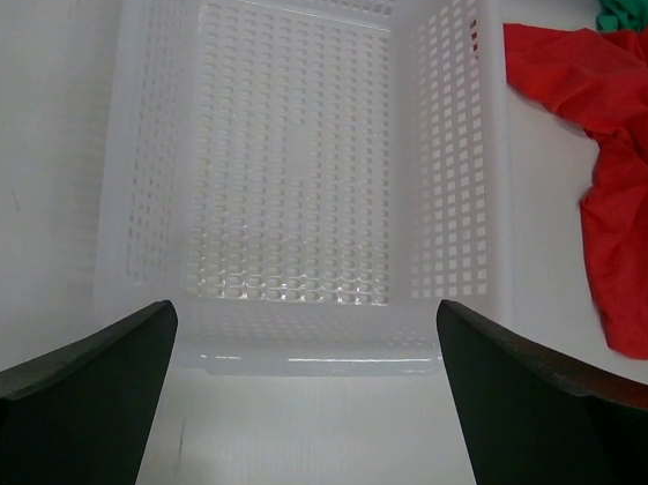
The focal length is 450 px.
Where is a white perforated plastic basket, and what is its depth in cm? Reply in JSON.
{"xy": [305, 186], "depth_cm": 38.5}
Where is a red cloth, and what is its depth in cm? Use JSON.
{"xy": [603, 82], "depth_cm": 43.1}
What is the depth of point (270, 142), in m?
0.383
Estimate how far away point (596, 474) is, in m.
0.068
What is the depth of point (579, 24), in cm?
50.8
